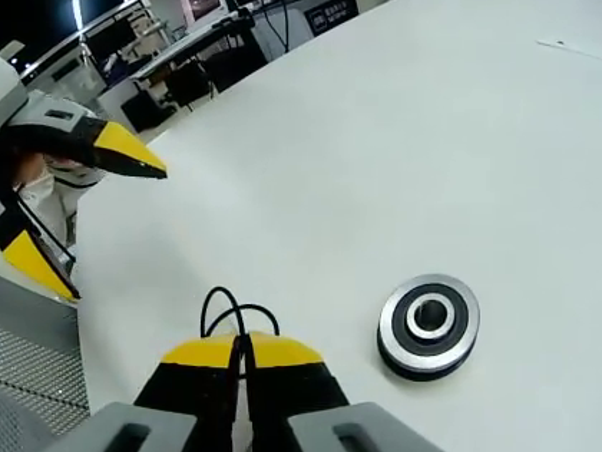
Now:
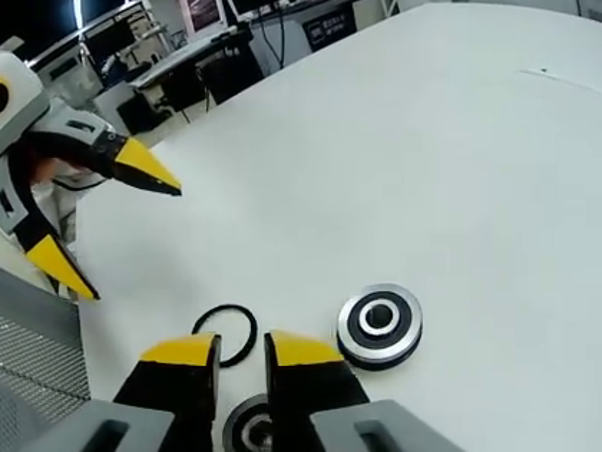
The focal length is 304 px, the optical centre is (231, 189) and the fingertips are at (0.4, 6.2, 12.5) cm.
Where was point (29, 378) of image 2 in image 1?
[25, 388]
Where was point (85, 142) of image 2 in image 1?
[63, 130]
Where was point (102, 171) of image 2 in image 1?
[86, 160]
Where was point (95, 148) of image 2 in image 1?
[73, 135]
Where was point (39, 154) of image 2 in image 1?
[22, 149]
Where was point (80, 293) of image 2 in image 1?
[59, 292]
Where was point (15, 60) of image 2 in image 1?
out of view
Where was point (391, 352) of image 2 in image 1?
[446, 359]
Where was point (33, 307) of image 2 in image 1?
[27, 313]
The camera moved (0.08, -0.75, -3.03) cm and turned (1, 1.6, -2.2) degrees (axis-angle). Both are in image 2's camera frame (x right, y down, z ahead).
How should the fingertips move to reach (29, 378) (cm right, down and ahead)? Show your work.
Match in image 1: (25, 388)
Lens distortion: too large to triangulate
Depth: about 16.8 cm
Right of the camera: about -16.2 cm
Down from the camera: about 15.1 cm
Offset = (right, down, depth) - fingertips = (-16.2, 15.1, 16.8) - (0.4, 6.2, 12.5) = (-16.6, 8.9, 4.3) cm
Between the fingers? no
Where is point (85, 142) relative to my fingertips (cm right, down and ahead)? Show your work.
Match in image 1: (63, 130)
Lens distortion: too large to triangulate
Depth: about 18.8 cm
Right of the camera: about -9.9 cm
Down from the camera: about -3.2 cm
Offset = (right, down, depth) - fingertips = (-9.9, -3.2, 18.8) - (0.4, 6.2, 12.5) = (-10.3, -9.4, 6.3) cm
Between the fingers? no
